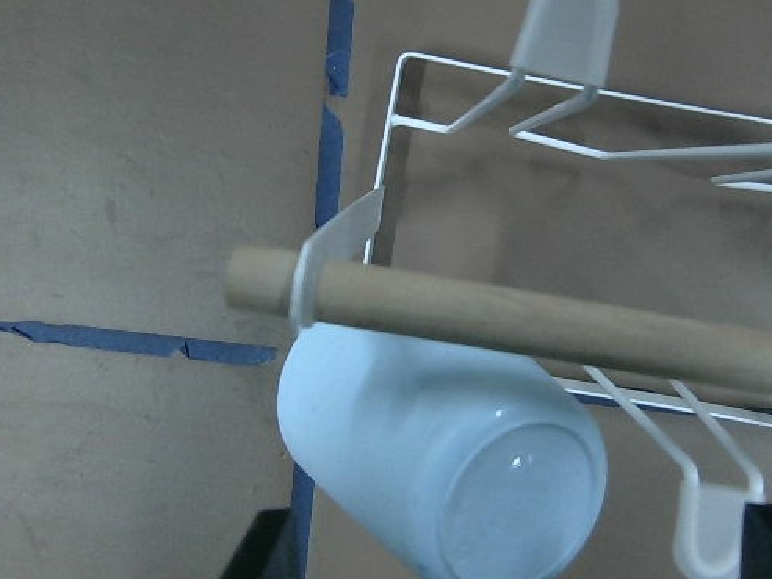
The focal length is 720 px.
Q: Does nudging the cup located at (453, 449) on its right side, as the camera sees it, move it closer or farther, relative to the wooden dowel located at (603, 335)?
A: farther
Q: If a tool must reach the cup located at (453, 449) from the side not facing the wooden dowel located at (603, 335), is that left or right, from the camera's view?
A: left
